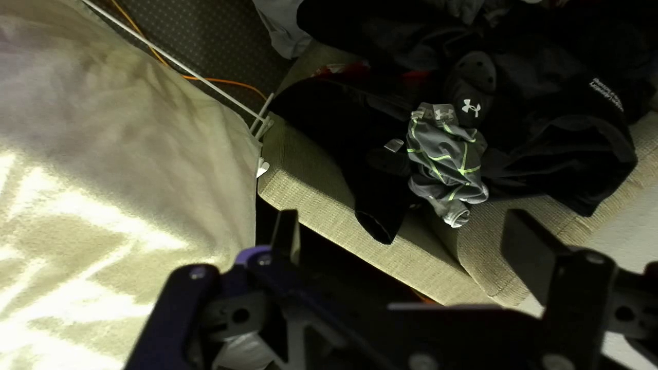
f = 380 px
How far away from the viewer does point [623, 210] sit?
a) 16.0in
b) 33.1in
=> b
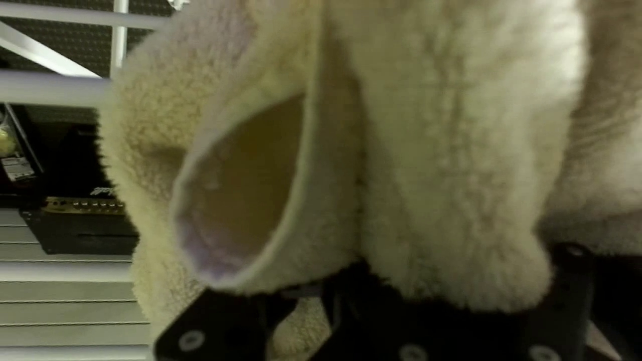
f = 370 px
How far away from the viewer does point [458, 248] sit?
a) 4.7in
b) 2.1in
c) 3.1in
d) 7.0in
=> c
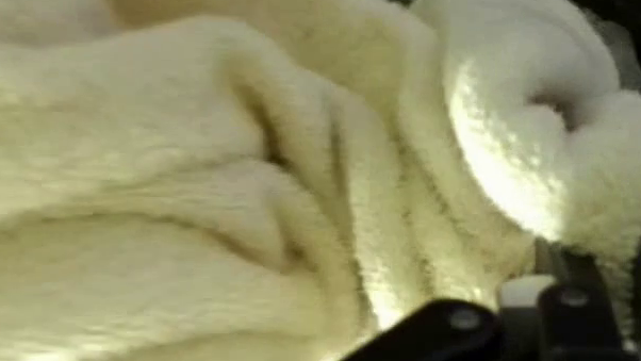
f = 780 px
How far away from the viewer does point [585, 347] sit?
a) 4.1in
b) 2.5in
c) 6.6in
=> a
